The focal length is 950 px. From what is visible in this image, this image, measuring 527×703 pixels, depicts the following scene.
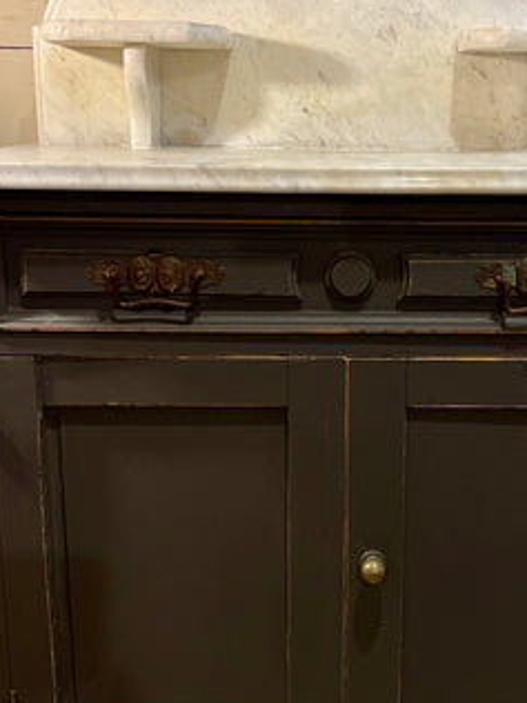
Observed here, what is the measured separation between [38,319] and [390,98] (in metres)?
0.69

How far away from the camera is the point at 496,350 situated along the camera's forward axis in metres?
1.16

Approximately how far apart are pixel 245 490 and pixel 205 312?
0.24 meters

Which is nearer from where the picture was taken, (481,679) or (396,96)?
(481,679)

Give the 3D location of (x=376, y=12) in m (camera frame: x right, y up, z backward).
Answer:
(0.18, 0.54, -1.52)

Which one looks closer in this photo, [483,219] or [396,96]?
[483,219]

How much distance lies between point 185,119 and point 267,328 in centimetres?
53

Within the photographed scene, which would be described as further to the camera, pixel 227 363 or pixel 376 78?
pixel 376 78

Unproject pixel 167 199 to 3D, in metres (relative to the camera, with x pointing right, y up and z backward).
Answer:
(-0.11, 0.18, -1.13)

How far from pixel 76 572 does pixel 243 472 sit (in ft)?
0.84

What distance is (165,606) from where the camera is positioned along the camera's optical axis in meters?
1.27

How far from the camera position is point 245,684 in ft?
4.22

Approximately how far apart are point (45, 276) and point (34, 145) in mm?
515

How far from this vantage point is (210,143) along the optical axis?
61.0 inches

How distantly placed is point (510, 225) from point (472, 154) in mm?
323

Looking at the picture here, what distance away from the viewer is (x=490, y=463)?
1200mm

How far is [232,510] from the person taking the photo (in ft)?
4.06

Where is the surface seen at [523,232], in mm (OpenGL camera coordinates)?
(314, 144, -1126)

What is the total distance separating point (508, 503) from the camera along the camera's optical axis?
121 centimetres

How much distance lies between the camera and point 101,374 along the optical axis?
1201 millimetres

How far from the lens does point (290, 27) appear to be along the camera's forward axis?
153 centimetres
